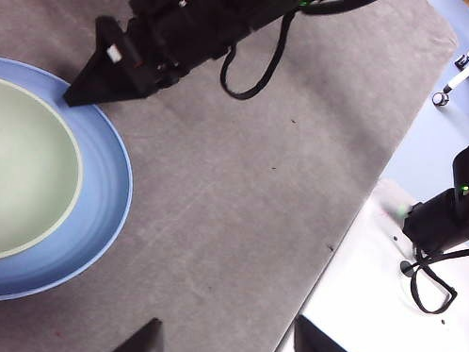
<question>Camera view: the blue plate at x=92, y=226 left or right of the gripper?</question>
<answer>left</answer>
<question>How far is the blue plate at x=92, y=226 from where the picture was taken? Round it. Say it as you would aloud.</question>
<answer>thirteen inches</answer>
